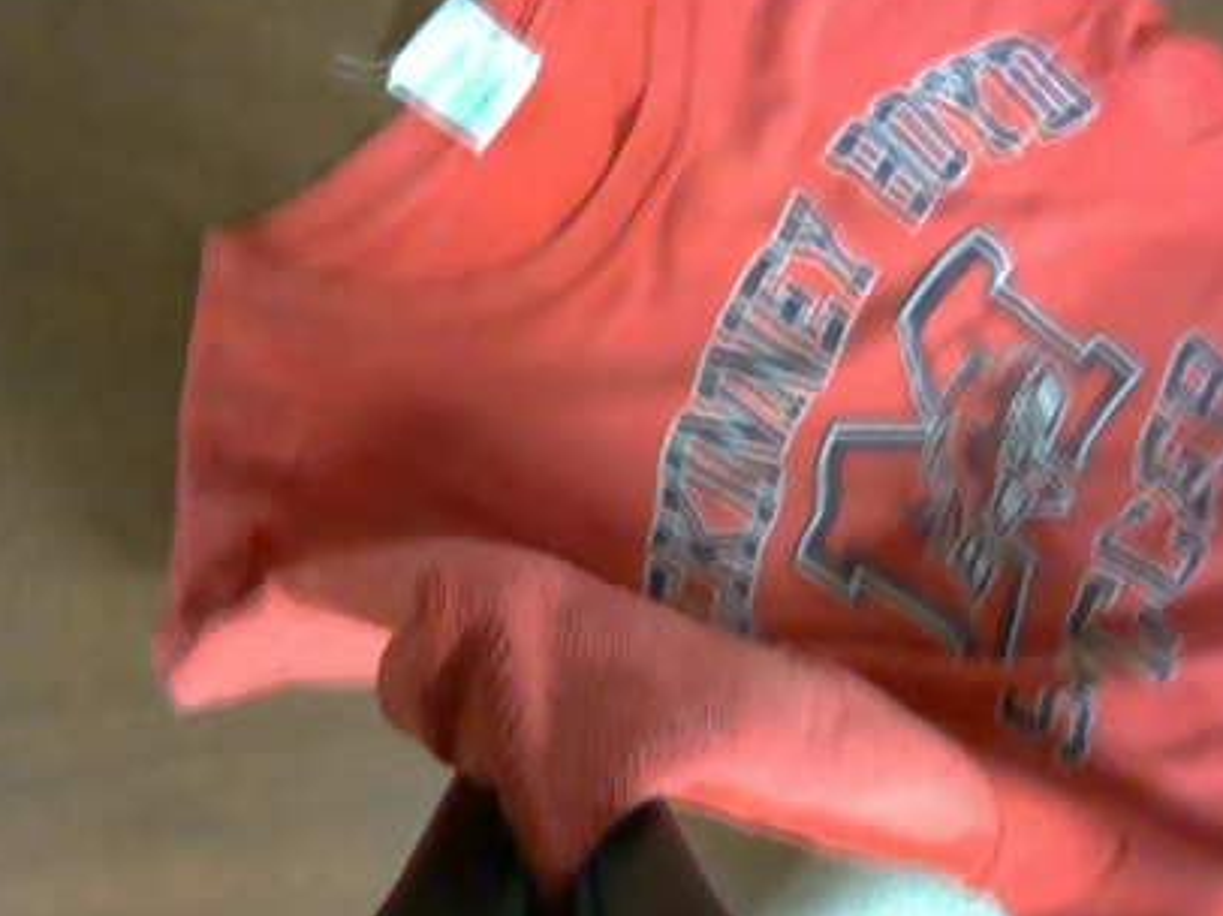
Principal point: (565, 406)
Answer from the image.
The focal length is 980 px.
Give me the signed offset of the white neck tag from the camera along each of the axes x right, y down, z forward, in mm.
-31, -101, 296
